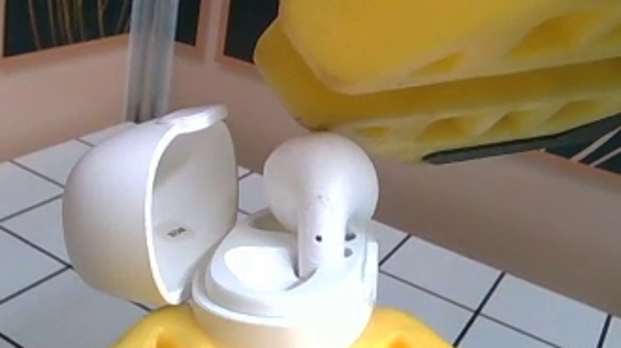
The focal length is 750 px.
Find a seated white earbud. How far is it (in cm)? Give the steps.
Location: (320, 179)
Endpoints: (276, 217), (374, 175)
Apparent size = √((374 − 276)² + (217 − 175)²) = 107 px
Actual size ≈ 1.5 cm
Depth = focal length × actual size ÷ apparent size = 750 × 1.5 ÷ 107 = 10.5 cm
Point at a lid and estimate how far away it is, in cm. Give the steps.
Location: (170, 194)
Endpoints: (149, 121), (149, 303)
Apparent size = 303 − 121 = 182 px
Actual size ≈ 2.1 cm
Depth = focal length × actual size ÷ apparent size = 750 × 2.1 ÷ 182 = 8.7 cm
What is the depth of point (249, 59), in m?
0.929
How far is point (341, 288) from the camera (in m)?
0.082
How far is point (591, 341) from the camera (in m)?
0.642
